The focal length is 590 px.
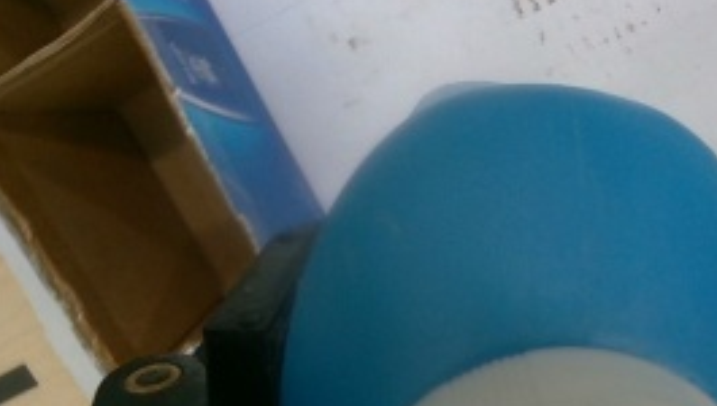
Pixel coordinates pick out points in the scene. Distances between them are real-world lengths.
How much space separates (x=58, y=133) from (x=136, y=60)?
0.199 ft

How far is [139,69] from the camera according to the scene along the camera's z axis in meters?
0.38

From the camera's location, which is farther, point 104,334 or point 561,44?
point 561,44

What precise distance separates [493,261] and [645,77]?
395 mm

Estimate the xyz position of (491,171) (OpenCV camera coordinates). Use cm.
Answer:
(1.7, -0.4, 7.3)

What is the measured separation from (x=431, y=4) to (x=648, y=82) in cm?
16.4

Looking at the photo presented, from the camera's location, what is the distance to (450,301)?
0.222 ft

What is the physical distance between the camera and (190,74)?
0.31m

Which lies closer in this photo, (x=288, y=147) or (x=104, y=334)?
(x=104, y=334)

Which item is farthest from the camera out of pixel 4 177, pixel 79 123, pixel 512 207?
pixel 79 123

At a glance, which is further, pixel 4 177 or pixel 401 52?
pixel 401 52

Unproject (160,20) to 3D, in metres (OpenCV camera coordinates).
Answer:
(-0.094, -0.088, 0.301)

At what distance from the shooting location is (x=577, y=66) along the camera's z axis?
1.328 ft

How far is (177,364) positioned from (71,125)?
13.34 inches

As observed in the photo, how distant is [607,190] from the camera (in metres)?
0.07

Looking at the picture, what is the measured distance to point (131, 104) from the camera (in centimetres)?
43.8

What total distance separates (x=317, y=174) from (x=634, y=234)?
37.2 centimetres

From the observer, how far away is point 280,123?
0.43 m

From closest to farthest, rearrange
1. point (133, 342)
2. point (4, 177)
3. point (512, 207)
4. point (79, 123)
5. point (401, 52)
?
1. point (512, 207)
2. point (4, 177)
3. point (133, 342)
4. point (79, 123)
5. point (401, 52)

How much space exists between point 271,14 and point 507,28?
164 millimetres

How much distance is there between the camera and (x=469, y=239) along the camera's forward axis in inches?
2.75

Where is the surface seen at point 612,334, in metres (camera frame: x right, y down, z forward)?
(0.029, 0.015, 0.064)

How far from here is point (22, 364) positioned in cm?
50.0
